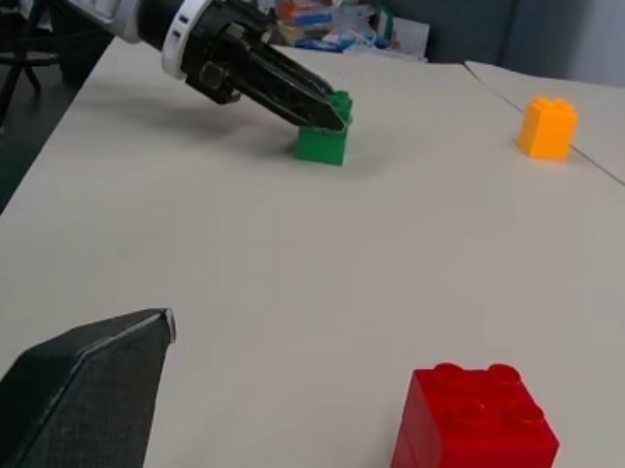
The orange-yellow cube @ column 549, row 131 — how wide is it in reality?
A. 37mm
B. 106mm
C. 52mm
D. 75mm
A
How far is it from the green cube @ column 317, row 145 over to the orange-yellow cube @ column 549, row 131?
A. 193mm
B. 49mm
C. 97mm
A
